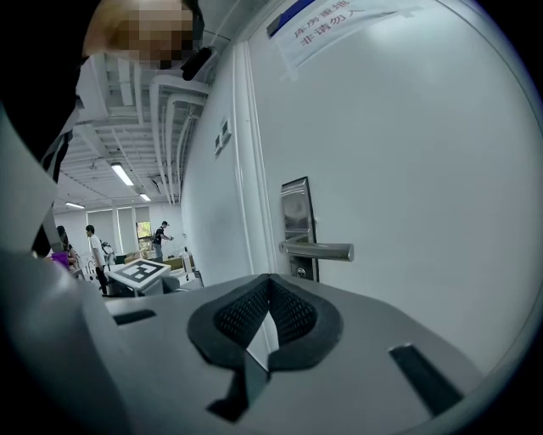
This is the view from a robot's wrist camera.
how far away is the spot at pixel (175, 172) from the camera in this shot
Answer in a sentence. The spot at pixel (175, 172) sits 2363 mm from the camera.
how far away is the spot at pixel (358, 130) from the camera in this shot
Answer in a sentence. The spot at pixel (358, 130) sits 155 mm from the camera.
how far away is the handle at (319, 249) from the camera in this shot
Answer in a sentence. The handle at (319, 249) sits 169 mm from the camera.
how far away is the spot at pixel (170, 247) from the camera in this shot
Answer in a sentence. The spot at pixel (170, 247) sits 3774 mm from the camera.
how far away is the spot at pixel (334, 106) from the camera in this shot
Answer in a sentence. The spot at pixel (334, 106) sits 174 mm from the camera.
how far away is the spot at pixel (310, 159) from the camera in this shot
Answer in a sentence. The spot at pixel (310, 159) sits 231 mm from the camera.
